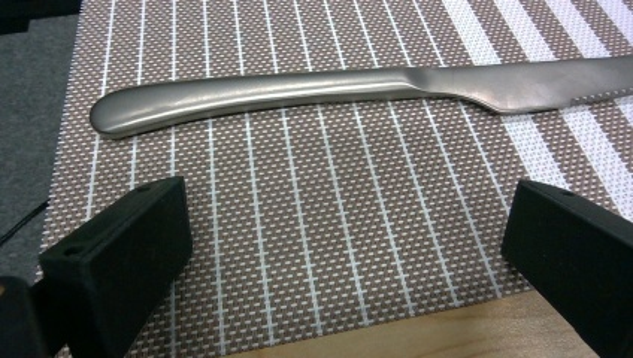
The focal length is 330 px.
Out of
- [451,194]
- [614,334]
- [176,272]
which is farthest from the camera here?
[451,194]

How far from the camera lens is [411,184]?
0.105 meters

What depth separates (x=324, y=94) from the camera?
11.4 cm

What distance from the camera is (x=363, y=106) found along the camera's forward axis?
117 millimetres

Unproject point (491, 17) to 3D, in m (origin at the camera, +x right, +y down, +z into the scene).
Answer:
(0.075, -0.069, 0.137)

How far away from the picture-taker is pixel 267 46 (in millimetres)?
128

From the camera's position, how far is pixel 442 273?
0.306ft

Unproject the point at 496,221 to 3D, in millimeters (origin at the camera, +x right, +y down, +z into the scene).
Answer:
(56, 13, 100)

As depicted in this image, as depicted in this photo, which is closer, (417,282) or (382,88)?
(417,282)

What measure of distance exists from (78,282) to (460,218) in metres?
0.097

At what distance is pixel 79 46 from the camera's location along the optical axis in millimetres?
127

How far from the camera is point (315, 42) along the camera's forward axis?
129mm

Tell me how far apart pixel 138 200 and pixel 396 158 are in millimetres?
77

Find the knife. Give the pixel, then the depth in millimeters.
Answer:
(359, 90), 115 millimeters

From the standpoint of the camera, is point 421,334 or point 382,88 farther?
point 382,88

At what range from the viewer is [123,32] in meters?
0.130

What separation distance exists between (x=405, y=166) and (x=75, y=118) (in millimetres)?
116
